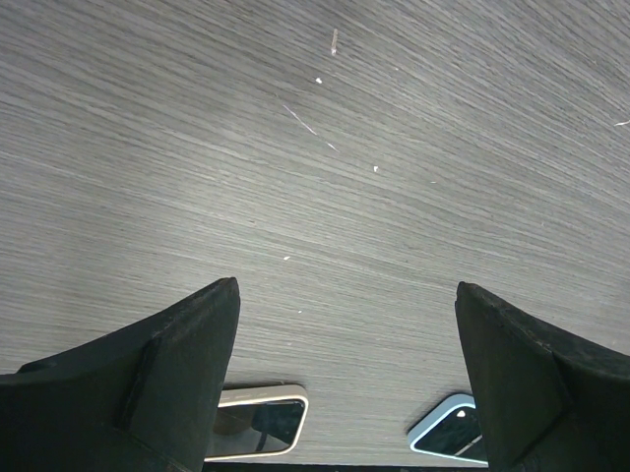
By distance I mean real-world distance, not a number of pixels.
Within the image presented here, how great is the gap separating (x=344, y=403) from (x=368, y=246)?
160 mm

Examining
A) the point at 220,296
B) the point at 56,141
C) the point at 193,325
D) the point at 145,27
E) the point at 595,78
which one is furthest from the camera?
the point at 595,78

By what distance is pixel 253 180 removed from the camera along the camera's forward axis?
219 millimetres

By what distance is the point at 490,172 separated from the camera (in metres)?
0.239

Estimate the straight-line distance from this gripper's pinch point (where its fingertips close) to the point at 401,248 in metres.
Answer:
0.121

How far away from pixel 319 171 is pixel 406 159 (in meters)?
0.047

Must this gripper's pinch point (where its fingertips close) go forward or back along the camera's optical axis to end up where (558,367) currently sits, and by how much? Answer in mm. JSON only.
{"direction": "back", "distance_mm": 77}

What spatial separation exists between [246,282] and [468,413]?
0.820 feet

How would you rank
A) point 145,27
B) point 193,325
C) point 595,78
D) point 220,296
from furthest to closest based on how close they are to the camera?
point 595,78
point 145,27
point 220,296
point 193,325

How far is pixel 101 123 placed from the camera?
0.192m

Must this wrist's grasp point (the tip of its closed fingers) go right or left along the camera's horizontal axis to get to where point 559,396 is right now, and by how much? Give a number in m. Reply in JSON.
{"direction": "right", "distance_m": 0.033}

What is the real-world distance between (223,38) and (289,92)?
0.035 meters

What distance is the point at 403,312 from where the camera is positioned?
0.966 feet

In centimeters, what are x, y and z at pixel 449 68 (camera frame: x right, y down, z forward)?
(6.5, -8.1, 20.1)

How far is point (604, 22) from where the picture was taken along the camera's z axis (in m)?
0.198

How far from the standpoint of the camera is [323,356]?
0.307 metres

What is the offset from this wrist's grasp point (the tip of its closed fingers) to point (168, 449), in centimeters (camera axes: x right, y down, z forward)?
(-4.3, 2.9, -5.2)

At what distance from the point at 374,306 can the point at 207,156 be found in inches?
5.81

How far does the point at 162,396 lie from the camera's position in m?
0.093

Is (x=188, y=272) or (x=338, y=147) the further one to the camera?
(x=188, y=272)

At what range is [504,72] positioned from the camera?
8.10 inches

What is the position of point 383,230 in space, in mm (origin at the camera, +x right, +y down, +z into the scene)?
(41, -3, 251)

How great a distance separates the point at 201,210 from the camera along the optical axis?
0.736 feet

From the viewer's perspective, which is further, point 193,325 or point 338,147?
point 338,147

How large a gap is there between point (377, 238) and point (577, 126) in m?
0.132

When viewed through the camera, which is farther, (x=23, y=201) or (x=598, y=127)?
(x=598, y=127)

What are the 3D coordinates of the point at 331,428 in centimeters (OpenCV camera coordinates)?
(1.5, 16.5, 36.4)
